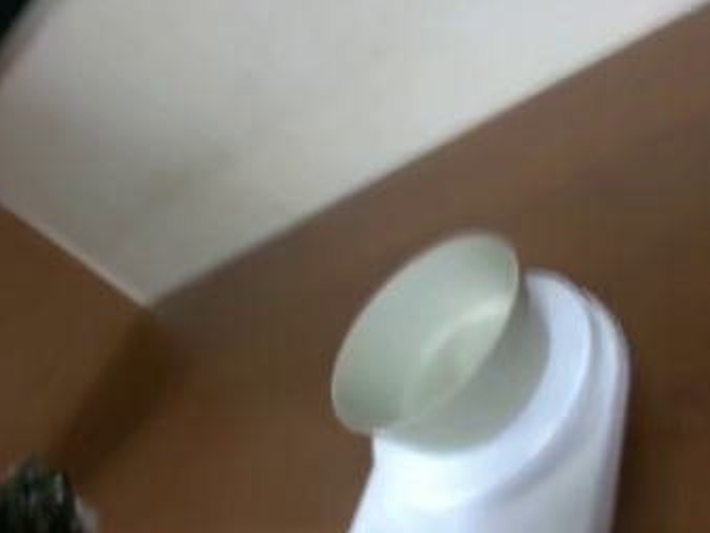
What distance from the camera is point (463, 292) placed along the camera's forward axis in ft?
1.292

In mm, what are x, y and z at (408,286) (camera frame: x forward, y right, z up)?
(400, 32, -12)

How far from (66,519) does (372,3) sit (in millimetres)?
625

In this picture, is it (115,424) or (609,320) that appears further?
(115,424)

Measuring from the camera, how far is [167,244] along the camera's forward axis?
1.043 meters

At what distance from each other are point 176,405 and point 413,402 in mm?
452

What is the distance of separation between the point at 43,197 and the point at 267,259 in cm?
40.9

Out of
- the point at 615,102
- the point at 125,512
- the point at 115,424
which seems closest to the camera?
the point at 615,102

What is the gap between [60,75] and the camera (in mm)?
869

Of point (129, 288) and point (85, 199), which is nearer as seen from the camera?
point (85, 199)

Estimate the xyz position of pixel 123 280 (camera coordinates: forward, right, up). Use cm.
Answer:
(115.3, -37.3, -2.2)

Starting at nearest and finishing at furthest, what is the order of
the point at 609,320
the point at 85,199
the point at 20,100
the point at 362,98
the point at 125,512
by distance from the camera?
the point at 609,320 → the point at 125,512 → the point at 362,98 → the point at 20,100 → the point at 85,199

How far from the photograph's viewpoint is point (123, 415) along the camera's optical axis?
87.5cm

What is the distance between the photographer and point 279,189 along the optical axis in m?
0.879

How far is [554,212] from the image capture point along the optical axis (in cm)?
49.7

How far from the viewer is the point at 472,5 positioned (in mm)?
616

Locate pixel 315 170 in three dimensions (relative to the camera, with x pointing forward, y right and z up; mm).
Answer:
(834, -45, 116)

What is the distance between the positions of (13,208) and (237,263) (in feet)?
1.292

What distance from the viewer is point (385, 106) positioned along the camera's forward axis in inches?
28.74

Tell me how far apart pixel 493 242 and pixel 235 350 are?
461 mm

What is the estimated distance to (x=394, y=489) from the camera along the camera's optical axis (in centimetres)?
37.6

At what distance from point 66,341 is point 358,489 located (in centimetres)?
77.3
